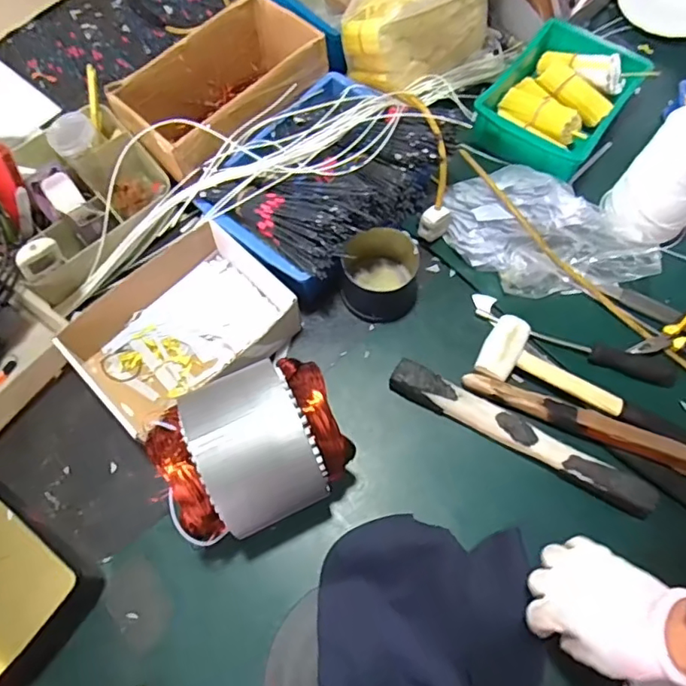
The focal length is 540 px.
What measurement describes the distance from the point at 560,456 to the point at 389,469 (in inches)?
7.78

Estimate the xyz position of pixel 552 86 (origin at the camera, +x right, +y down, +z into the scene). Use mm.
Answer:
(331, -404, 849)

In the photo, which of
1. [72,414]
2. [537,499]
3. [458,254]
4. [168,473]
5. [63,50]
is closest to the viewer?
[168,473]

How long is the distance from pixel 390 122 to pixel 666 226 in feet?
1.317

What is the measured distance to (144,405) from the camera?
0.682 m

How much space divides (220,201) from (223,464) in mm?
357

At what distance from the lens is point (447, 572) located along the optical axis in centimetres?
59.4

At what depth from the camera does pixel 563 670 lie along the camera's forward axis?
556 mm

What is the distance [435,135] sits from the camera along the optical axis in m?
0.688

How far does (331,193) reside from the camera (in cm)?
65.2

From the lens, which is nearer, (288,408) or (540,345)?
(288,408)

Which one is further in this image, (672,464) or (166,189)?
(166,189)

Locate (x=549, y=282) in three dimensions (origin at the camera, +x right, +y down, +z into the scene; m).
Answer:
(0.283, -0.083, 0.737)

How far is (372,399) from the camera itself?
0.681 meters

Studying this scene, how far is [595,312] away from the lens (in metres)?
0.725

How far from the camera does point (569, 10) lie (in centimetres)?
93.1

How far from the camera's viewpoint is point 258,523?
20.47 inches

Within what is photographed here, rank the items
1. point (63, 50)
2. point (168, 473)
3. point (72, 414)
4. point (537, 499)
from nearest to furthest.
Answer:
point (168, 473), point (537, 499), point (72, 414), point (63, 50)

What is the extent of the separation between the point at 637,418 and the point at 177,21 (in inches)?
39.69

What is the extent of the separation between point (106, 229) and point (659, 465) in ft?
2.468

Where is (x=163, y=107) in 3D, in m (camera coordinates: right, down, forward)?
(-0.248, -0.325, 0.743)

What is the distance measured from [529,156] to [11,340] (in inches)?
30.43

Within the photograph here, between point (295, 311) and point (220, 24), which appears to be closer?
point (295, 311)
